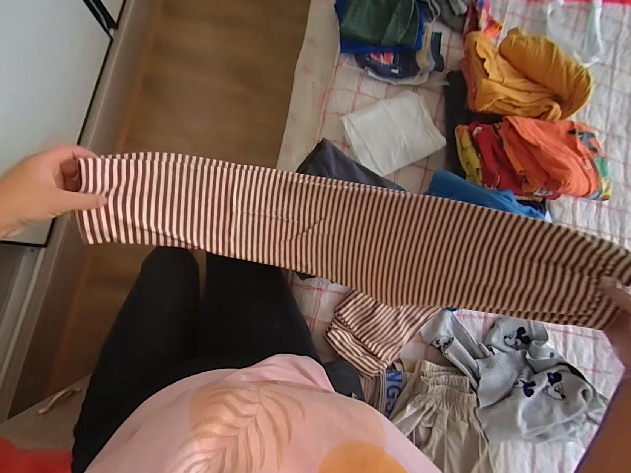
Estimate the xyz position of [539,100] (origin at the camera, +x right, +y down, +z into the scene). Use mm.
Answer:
(448, -273, 586)

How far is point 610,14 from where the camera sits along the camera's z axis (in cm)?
73.9

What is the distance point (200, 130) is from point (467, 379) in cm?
118.6

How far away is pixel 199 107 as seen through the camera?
1162 millimetres

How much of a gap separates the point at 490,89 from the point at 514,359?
21.68 inches

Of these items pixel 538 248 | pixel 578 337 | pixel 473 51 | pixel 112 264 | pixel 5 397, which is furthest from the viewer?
pixel 112 264

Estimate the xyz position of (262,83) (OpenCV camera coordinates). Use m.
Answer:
(-0.211, -0.614, 1.173)

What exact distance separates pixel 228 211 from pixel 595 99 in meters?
0.936

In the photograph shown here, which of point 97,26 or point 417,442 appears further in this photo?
point 97,26

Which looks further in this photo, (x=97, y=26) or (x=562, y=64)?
(x=97, y=26)

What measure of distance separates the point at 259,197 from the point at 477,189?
1.336 feet

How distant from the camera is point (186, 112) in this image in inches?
45.19

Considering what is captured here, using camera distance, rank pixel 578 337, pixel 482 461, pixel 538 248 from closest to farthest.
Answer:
pixel 538 248
pixel 482 461
pixel 578 337

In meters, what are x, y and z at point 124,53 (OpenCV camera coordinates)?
(-0.639, -0.612, 0.976)

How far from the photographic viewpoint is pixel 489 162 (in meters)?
0.563

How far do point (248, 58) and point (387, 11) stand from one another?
751 millimetres

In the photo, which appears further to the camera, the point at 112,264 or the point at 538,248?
the point at 112,264

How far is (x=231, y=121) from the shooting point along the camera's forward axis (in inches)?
46.23

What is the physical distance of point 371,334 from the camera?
580 mm

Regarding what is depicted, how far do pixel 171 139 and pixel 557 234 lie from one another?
121.7cm

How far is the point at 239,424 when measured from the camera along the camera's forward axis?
0.642ft

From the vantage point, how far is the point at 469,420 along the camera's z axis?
0.551 meters

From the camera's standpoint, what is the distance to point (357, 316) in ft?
1.900
